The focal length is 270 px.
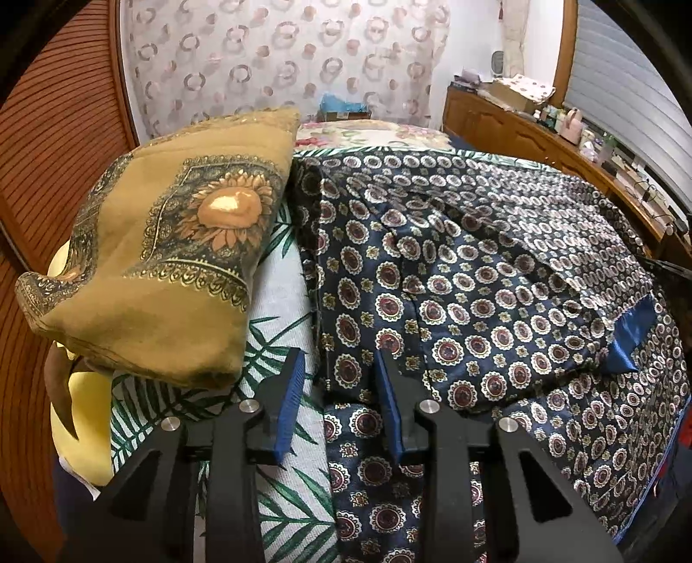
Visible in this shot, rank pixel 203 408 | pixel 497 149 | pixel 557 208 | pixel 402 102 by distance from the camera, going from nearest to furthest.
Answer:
pixel 203 408 → pixel 557 208 → pixel 497 149 → pixel 402 102

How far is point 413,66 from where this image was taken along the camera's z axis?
4.599ft

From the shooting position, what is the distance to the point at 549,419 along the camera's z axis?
105mm

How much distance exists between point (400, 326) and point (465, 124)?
2154 millimetres

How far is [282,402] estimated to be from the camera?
0.258 ft

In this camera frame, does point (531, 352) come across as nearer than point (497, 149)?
Yes

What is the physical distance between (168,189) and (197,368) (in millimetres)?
108

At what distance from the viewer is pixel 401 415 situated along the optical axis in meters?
0.073

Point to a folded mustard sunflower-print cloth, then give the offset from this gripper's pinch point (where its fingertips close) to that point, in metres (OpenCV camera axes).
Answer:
(173, 260), offset (-0.070, -0.048, -0.033)

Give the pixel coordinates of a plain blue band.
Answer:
[631,338]

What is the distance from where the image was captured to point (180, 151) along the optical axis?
149 millimetres

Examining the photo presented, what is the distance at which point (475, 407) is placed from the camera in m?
0.113

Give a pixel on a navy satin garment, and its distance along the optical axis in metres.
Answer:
(475,277), 0.167 metres

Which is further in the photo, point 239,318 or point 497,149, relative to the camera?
point 497,149

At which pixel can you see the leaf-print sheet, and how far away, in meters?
(277, 329), 0.142 meters

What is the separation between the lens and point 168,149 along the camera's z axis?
0.151 metres

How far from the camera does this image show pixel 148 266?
0.095 meters

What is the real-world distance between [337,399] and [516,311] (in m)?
0.126

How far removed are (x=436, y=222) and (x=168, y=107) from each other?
2.062 m

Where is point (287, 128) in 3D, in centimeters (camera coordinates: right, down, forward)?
(-4.6, -14.5, 20.5)

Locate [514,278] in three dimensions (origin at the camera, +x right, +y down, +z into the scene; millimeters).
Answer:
(127, -10, 165)
